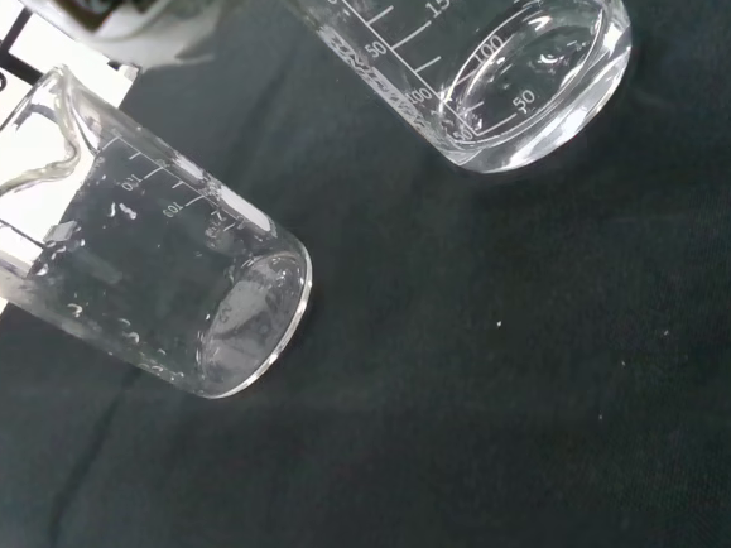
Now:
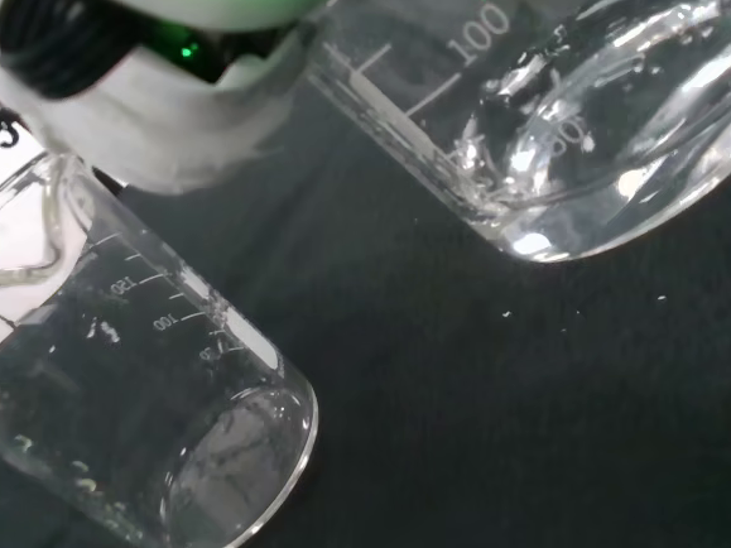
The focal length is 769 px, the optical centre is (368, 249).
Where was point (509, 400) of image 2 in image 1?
[461, 231]
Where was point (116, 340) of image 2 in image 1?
[134, 216]
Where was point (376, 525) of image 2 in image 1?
[366, 342]
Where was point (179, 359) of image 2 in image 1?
[189, 233]
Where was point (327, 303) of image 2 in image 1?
[310, 180]
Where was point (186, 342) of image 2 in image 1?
[192, 219]
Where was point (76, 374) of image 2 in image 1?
[107, 252]
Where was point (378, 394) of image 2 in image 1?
[359, 246]
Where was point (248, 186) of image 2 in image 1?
[227, 88]
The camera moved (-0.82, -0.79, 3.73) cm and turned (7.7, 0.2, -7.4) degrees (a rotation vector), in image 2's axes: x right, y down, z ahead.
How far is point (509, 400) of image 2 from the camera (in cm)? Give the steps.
In image 1: (461, 231)
Lens distortion: small
Corrected for the turn = (461, 231) rotated by (-7.7, -0.2, 7.4) degrees = (454, 346)
Shift in x = 454 − 509 = -55 px
Pixels from centre = 454 − 368 = 86 px
Depth = (focal length × move right − pixels from centre × move ahead) ÷ shift = (769 × (-0.82) − 86 × 3.73) ÷ (-55) = (-630.58 − 320.78) ÷ (-55) = -951.36 ÷ (-55) = 17.3 cm
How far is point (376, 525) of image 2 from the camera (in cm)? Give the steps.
In image 1: (366, 342)
Lens distortion: small
Corrected for the turn = (366, 342) rotated by (-7.7, -0.2, 7.4) degrees = (344, 448)
Shift in y = 448 − 525 = -77 px
Pixels from centre = 448 − 249 = 199 px
Depth = (focal length × move down − pixels from centre × move ahead) ÷ shift = (769 × (-0.79) − 199 × 3.73) ÷ (-77) = (-607.51 − 742.27) ÷ (-77) = -1349.78 ÷ (-77) = 17.5 cm
